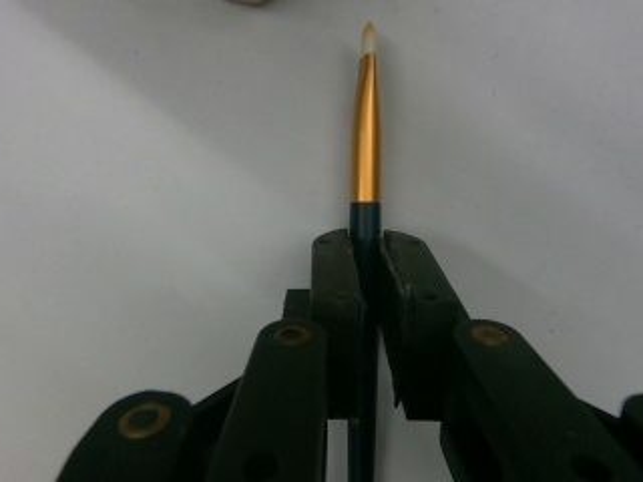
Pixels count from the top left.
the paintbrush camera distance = 9.3 centimetres
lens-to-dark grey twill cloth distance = not visible
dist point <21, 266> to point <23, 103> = 4.2 centimetres
